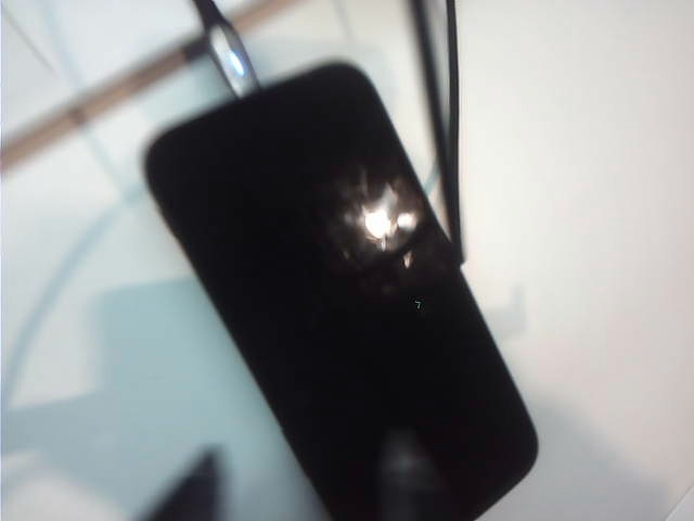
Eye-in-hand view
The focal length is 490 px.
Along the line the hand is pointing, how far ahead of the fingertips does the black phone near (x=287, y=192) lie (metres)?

0.079 metres

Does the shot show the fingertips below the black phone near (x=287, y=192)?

yes

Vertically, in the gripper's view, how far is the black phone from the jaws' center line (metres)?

0.024 metres up

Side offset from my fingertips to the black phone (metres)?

0.013 metres left

